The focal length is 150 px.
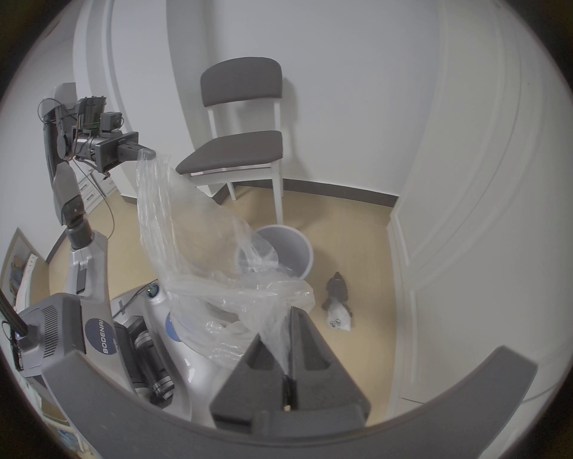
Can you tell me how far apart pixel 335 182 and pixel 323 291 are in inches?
26.43

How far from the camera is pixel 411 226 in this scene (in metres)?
0.508

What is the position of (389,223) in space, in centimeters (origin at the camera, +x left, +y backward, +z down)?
(-57.1, -75.3, -3.5)

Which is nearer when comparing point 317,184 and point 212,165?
point 212,165

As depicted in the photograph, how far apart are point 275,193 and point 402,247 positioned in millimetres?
568

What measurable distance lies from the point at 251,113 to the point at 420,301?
114.9cm

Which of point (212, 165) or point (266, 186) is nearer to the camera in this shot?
point (212, 165)

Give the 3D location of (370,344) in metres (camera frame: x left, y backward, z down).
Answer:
(-0.303, -0.435, 0.412)

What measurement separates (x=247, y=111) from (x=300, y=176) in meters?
0.520

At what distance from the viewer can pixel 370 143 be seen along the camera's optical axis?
0.695 meters

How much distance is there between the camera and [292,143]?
0.829 meters

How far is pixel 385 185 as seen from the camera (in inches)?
32.92

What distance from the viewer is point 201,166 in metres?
0.444

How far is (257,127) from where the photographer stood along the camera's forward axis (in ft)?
2.640

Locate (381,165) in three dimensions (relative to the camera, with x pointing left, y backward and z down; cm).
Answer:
(-54.8, -76.2, -36.9)

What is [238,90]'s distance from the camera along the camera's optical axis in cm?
53.3

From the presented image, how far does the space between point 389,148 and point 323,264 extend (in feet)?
2.313

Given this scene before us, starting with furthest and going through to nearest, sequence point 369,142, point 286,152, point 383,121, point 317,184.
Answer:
point 317,184 > point 286,152 > point 369,142 > point 383,121

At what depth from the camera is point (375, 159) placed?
2.446ft

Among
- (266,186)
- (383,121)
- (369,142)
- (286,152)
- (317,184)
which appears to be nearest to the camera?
(383,121)

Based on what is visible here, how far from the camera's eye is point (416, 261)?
0.434 metres

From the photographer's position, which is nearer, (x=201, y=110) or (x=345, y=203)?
(x=201, y=110)

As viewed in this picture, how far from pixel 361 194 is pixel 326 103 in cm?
58.4
